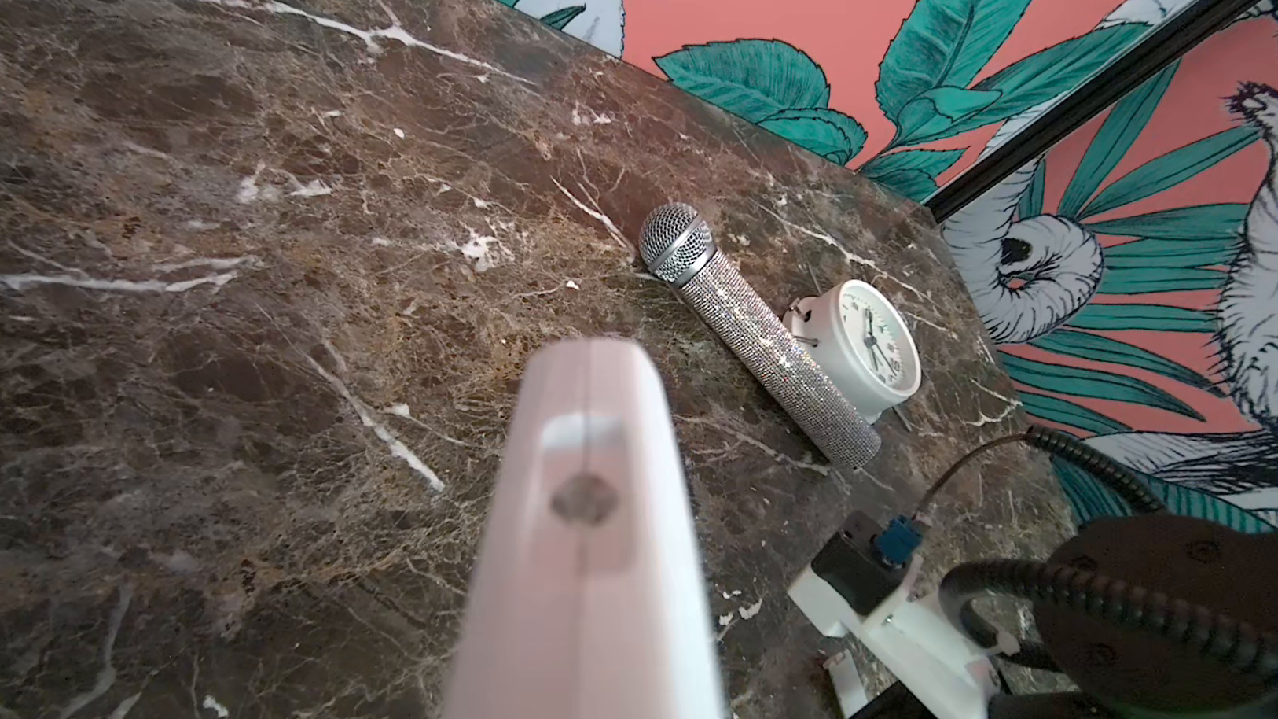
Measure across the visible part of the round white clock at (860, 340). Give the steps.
Physical span ≈ 10.5 cm
Edge pixels: (821, 295), (908, 397)
Span in pixels = sqrt((908 - 821)^2 + (397 - 295)^2) = 134 px
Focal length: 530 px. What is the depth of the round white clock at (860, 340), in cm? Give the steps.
Distance from the camera = focal length * physical span / span in pixels = 530 * 10.5 / 134 = 41.5 cm
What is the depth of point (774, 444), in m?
0.394
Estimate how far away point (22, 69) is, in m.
0.233
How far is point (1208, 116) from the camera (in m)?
0.604
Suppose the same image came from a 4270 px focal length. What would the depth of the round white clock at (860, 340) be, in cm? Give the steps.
Distance from the camera = focal length * physical span / span in pixels = 4270 * 10.5 / 134 = 334.6 cm
